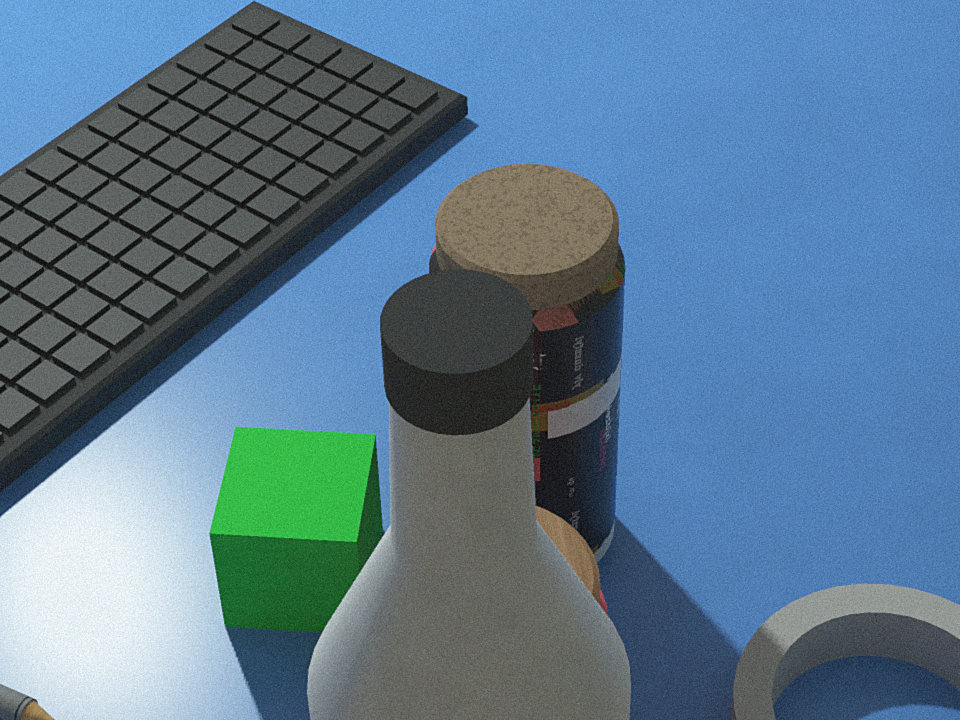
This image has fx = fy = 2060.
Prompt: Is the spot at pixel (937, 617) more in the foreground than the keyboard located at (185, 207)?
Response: yep

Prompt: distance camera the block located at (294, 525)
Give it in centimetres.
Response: approx. 69.8 cm

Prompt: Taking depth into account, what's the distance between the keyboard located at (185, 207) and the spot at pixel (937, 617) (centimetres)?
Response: approx. 36.6 cm

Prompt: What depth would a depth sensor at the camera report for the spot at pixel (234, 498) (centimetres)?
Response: approx. 70.8 cm

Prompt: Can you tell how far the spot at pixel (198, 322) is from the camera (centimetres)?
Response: approx. 83.6 cm

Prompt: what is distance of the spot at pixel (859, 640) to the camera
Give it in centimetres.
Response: approx. 71.1 cm

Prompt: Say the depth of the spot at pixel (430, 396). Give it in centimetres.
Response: approx. 39.8 cm

